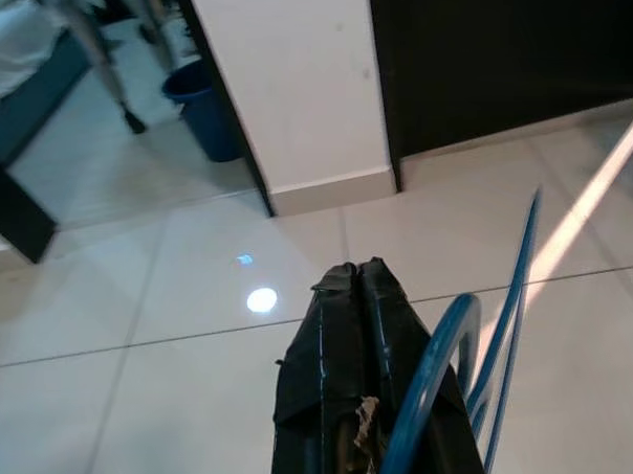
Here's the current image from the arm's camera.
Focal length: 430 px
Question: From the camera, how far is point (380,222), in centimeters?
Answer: 103.3

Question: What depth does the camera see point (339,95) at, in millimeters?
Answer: 898

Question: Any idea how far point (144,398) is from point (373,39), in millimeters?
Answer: 865

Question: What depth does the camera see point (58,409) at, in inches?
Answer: 34.8

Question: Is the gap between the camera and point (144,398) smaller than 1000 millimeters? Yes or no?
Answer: Yes.

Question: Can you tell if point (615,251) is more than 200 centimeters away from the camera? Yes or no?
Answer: No.

